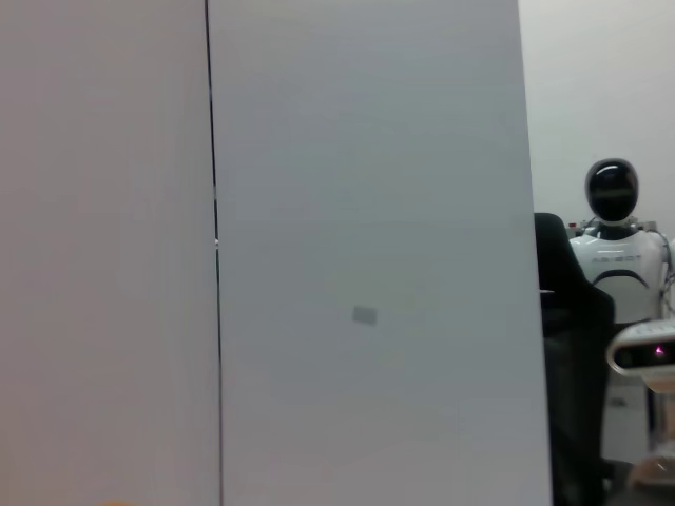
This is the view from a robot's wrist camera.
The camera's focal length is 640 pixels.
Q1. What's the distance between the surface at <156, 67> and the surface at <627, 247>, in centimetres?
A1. 177.2

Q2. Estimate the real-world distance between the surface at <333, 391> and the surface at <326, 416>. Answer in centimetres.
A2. 3.2

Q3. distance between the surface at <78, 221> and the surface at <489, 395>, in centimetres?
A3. 47.3

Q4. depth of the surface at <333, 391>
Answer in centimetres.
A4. 78.2

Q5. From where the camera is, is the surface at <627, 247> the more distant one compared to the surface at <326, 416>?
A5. yep

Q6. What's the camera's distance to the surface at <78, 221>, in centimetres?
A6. 62.0

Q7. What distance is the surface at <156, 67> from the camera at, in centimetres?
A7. 75.9

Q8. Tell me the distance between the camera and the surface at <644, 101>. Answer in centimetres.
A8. 263.2

